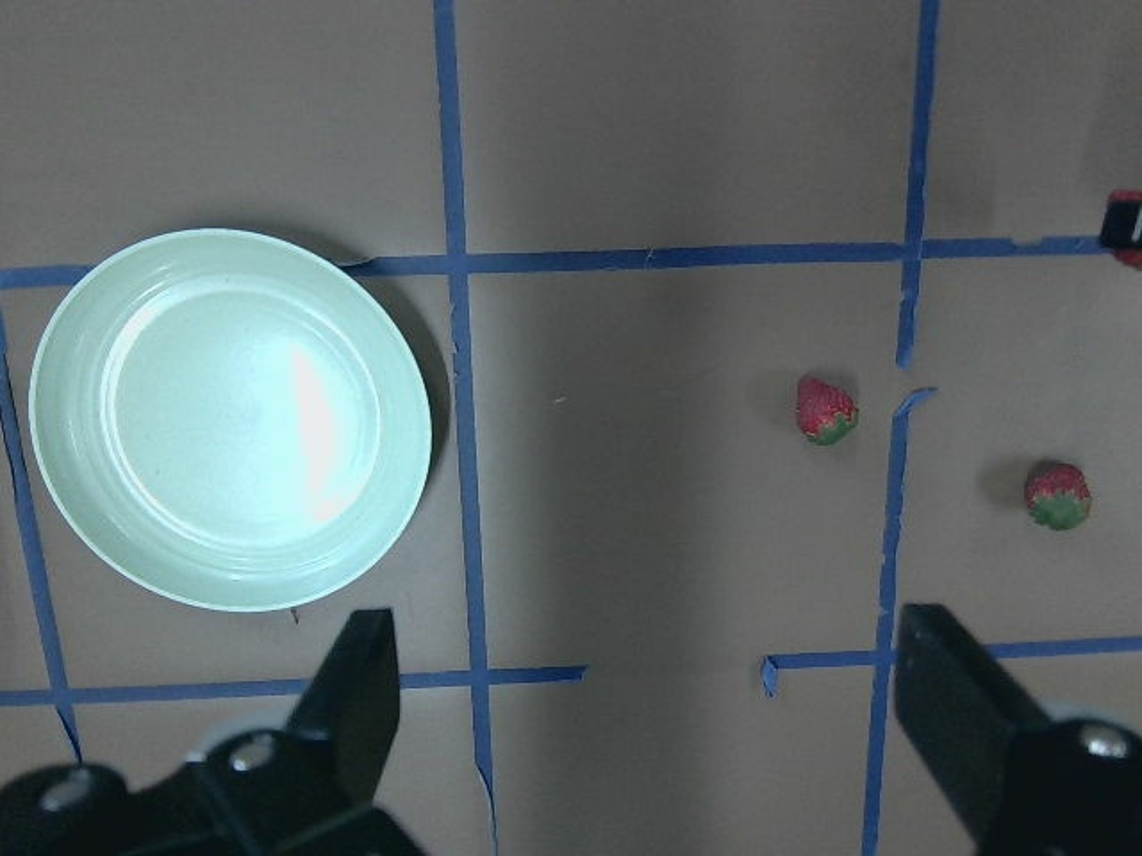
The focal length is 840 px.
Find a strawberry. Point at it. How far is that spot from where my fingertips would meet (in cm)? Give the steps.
Where the fingertips would meet: pixel (645, 627), depth ≈ 15.9 cm
Strawberry: pixel (827, 409), depth ≈ 42.6 cm
Ahead = object depth - fingertip depth = 42.6 - 15.9 = 26.7 cm
Right of the fingertips ≈ 11.2 cm
Down from the fingertips ≈ -4.7 cm
Distance = √(ahead² + right² + down²) = √(26.7² + 11.2² + (-4.7)²) = 29.3 cm
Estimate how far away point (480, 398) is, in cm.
44.6
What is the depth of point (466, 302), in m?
0.433
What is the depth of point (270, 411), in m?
0.437
